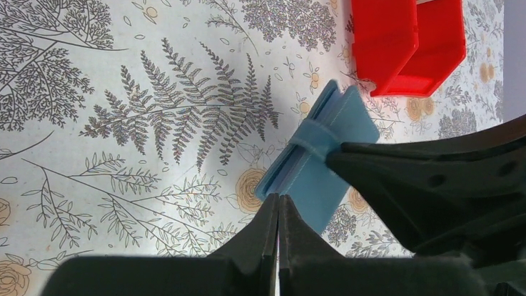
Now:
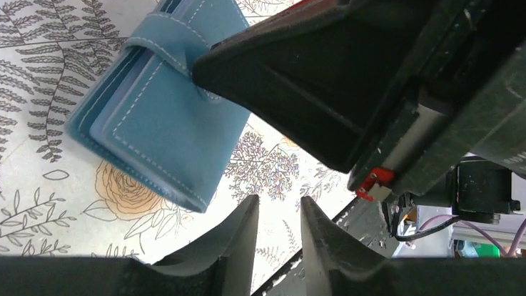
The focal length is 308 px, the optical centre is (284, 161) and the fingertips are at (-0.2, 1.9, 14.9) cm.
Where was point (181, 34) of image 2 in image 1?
[324, 136]
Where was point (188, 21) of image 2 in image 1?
[330, 125]
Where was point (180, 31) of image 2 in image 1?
[324, 134]
